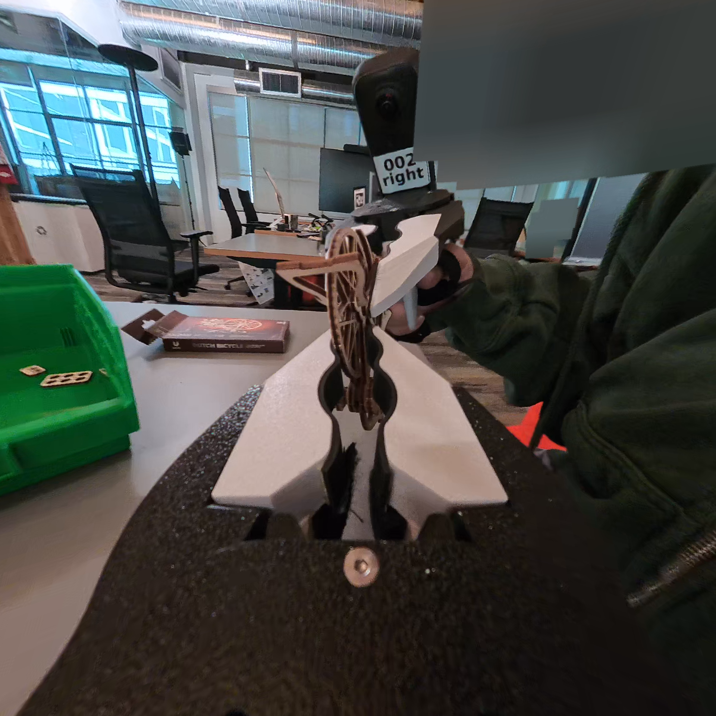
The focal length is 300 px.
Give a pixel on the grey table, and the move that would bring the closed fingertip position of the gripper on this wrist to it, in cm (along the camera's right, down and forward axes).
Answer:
(186,391), offset (-18.5, 5.1, 17.1)

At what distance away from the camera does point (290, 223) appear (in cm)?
289.6

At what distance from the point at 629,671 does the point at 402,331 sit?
23.1cm

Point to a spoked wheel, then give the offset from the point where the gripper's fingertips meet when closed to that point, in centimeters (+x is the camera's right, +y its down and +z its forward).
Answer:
(350, 310), offset (-0.3, -0.4, -3.5)

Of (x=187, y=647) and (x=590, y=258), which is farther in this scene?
(x=590, y=258)

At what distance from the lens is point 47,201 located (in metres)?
3.222

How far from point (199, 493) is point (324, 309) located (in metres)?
2.982

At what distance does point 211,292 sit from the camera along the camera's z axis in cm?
321.7

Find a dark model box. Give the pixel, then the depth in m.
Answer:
(225, 333), 0.427 m

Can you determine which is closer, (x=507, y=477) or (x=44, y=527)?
(x=507, y=477)

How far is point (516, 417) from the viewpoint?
1.488 m

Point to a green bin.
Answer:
(58,371)

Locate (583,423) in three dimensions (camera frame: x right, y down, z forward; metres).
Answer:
(0.150, 0.044, 0.199)

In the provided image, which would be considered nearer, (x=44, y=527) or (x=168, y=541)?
(x=168, y=541)

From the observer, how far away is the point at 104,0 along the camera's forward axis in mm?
3456

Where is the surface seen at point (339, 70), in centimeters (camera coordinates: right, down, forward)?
(-26.9, -410.0, 428.7)

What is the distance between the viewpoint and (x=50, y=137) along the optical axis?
4024 millimetres

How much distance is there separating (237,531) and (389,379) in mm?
59

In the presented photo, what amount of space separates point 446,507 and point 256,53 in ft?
19.190

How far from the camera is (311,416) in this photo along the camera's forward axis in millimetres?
84

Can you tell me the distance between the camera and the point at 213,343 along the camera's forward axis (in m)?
0.407
